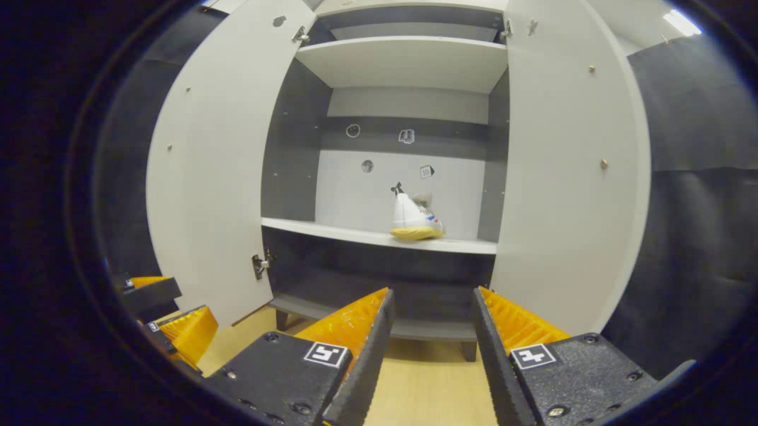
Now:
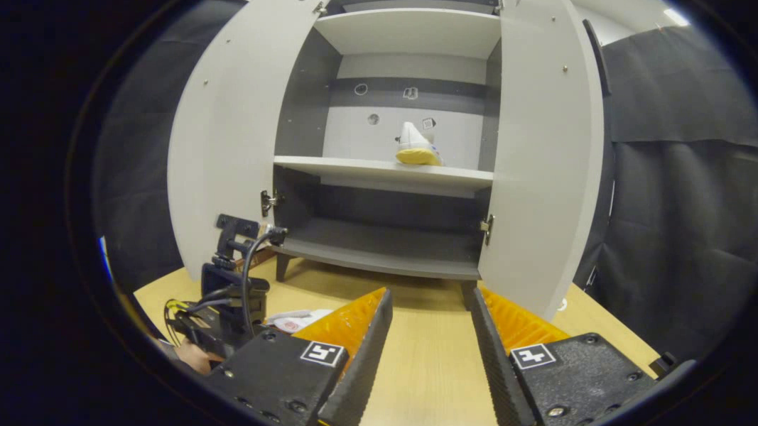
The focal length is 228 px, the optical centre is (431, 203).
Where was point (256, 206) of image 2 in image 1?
[248, 272]
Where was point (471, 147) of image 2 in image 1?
[472, 200]
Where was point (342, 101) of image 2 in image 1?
[334, 144]
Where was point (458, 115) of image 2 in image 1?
[458, 161]
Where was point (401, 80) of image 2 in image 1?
[395, 120]
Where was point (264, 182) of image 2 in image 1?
[254, 245]
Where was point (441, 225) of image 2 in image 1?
[441, 277]
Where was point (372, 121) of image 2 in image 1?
[366, 168]
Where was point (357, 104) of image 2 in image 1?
[350, 147]
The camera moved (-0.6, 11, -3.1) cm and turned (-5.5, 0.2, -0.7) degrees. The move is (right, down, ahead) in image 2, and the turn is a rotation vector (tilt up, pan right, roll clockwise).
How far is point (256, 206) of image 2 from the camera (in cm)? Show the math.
In image 1: (248, 272)
Lens distortion: too large to triangulate
Depth by eye ≈ 35.8 cm
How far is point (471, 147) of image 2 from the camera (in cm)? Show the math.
In image 1: (472, 200)
Lens distortion: too large to triangulate
Depth by eye ≈ 65.4 cm
